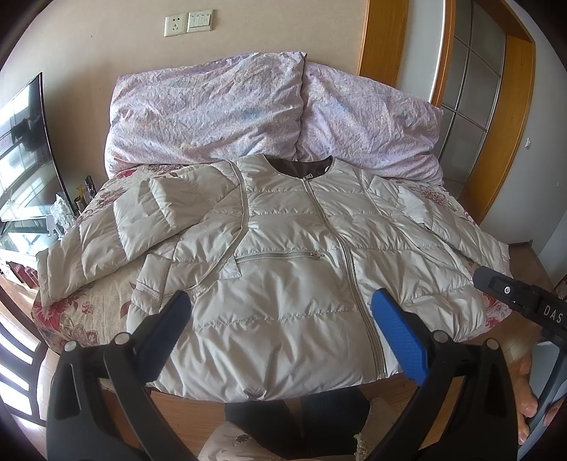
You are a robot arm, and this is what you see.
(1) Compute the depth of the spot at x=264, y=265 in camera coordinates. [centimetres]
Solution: 28.6
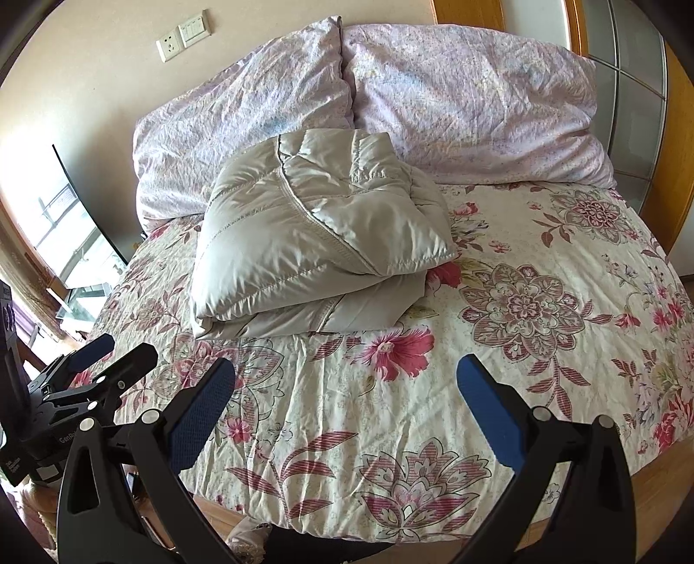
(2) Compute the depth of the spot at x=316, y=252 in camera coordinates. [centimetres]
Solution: 21.8
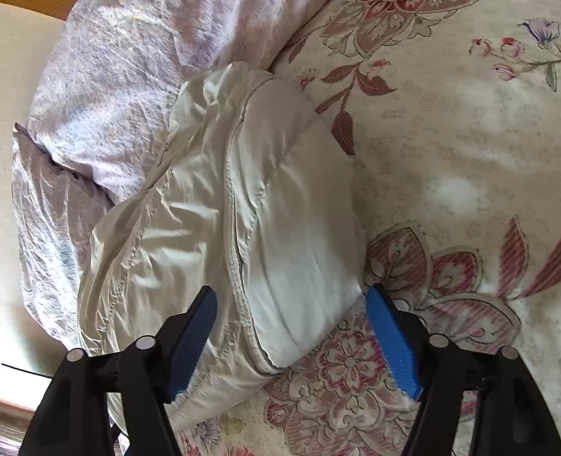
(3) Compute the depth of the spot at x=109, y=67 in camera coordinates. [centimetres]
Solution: 22.4
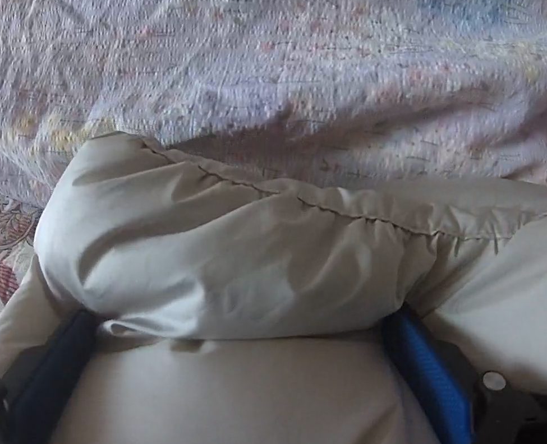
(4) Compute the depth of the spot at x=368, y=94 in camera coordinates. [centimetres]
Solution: 12.0
